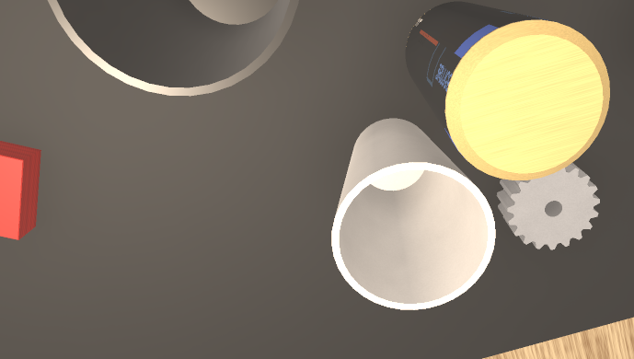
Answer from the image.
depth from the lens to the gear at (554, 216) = 11.9 inches.
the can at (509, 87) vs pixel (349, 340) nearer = The can at (509, 87).
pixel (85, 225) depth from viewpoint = 13.5 inches.
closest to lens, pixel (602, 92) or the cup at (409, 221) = Pixel (602, 92).
